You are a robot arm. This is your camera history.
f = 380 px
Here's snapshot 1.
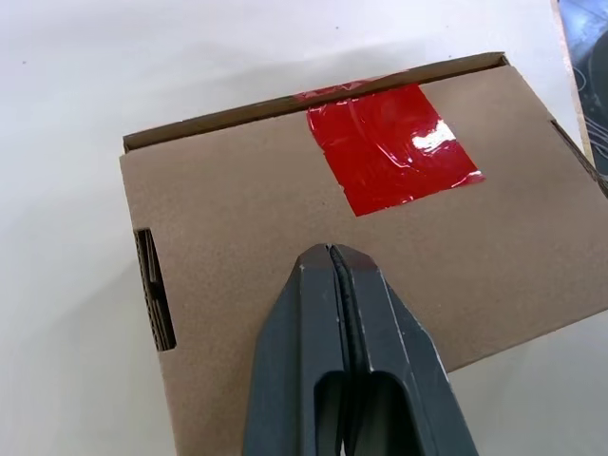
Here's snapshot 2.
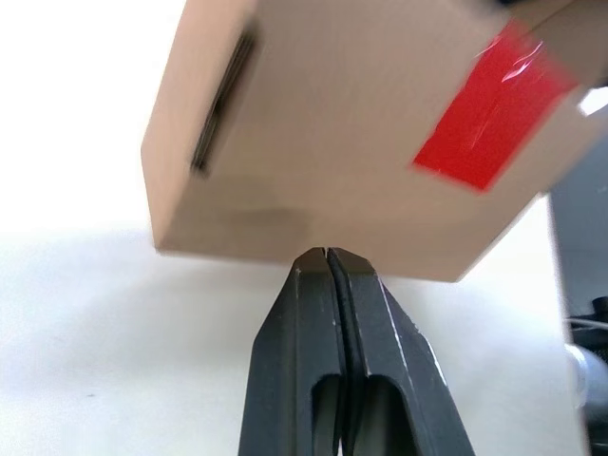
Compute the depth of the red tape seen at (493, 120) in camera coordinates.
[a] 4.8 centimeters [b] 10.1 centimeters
b
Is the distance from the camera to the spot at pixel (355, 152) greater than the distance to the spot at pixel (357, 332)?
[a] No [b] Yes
b
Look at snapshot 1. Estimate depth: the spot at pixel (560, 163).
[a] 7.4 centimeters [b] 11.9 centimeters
b
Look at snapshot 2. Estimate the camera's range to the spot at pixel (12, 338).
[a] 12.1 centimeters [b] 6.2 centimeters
a
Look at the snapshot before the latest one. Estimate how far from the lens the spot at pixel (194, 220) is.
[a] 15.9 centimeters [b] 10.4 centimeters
b
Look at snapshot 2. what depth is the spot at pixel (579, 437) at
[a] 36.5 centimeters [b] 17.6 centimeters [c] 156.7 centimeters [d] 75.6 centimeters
b
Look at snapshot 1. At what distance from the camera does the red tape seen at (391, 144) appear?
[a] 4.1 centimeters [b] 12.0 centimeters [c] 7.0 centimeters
b
